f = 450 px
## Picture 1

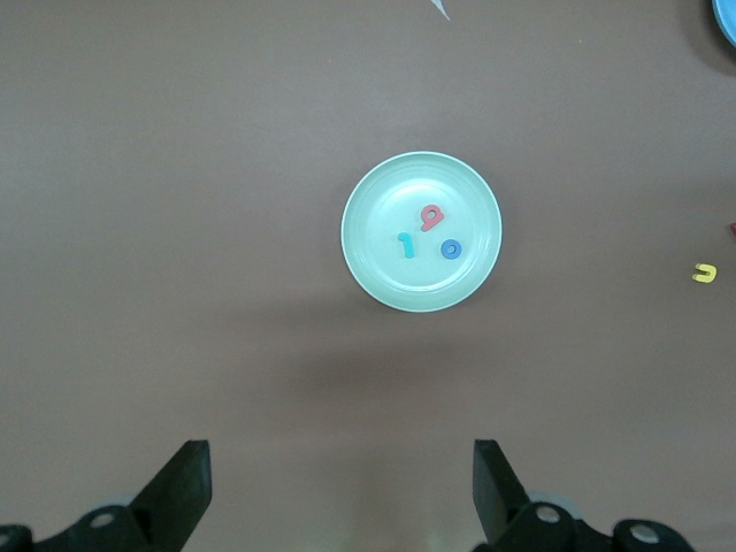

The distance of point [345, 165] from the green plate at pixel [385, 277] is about 15.0 centimeters.
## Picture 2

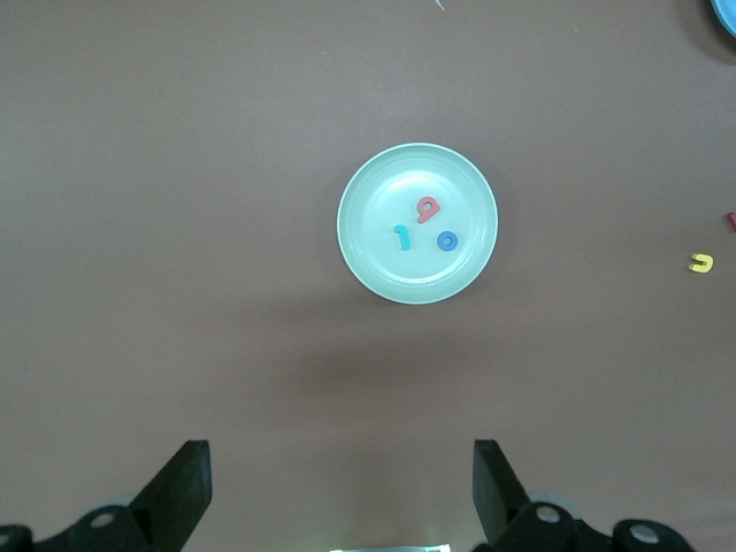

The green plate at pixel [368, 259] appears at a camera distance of 56.8 centimeters.
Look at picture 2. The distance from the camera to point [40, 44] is 52.8 centimeters.
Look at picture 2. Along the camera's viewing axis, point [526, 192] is 56.5 centimeters out.
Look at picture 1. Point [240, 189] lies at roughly 56.2 centimeters from the camera.
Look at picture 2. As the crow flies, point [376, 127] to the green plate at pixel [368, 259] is 16.4 centimeters.
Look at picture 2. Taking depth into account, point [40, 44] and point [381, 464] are 69.0 centimeters apart.
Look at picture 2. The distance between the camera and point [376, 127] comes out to 54.9 centimeters.
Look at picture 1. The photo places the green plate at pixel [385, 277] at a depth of 57.2 centimeters.
